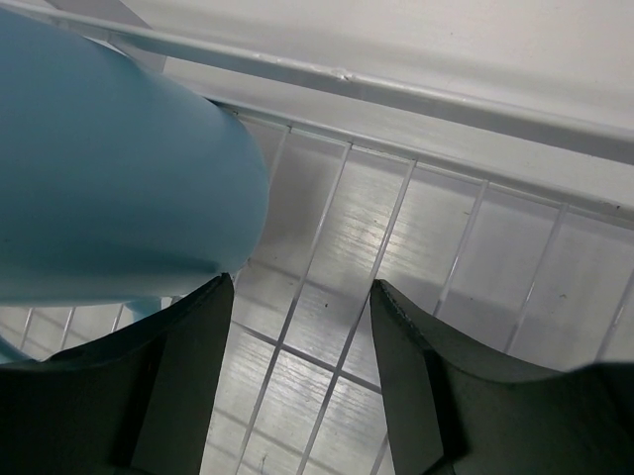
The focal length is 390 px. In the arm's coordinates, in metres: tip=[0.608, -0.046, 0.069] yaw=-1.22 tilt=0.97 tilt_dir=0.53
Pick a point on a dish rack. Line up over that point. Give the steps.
Dish rack: at (520, 261)
Where the gripper would land: (330, 281)
Error right in the image ≈ 0.088 m
Error up in the image ≈ 0.011 m
Image right, in the arm's axes = (cos(yaw), sin(yaw)) = (cos(-1.22), sin(-1.22)) = (0.344, -0.939)
Image up, in the arm's axes = (-sin(yaw), cos(yaw)) = (0.939, 0.344)
Move = error right × image right + error up × image up = 0.088 × (0.344, -0.939) + 0.011 × (0.939, 0.344) = (0.041, -0.079) m
New position = tip + move = (0.608, -0.046) + (0.041, -0.079) = (0.649, -0.125) m
Distance to move = √(0.041² + (-0.079)²) = 0.089 m
Lined up before moving (within 0.02 m)? 0.089 ≥ 0.02, so no
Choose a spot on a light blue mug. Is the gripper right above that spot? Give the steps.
Light blue mug: at (135, 183)
Where the gripper would land: (330, 281)
Error right in the image ≈ -0.034 m
Error up in the image ≈ 0.032 m
Image right, in the arm's axes = (cos(yaw), sin(yaw)) = (cos(-1.22), sin(-1.22)) = (0.344, -0.939)
Image up, in the arm's axes = (-sin(yaw), cos(yaw)) = (0.939, 0.344)
Move = error right × image right + error up × image up = -0.034 × (0.344, -0.939) + 0.032 × (0.939, 0.344) = (0.018, 0.043) m
New position = tip + move = (0.608, -0.046) + (0.018, 0.043) = (0.626, -0.003) m
Distance to move = √(0.018² + 0.043²) = 0.047 m
Lined up (within 0.02 m)? 0.047 ≥ 0.02, so no
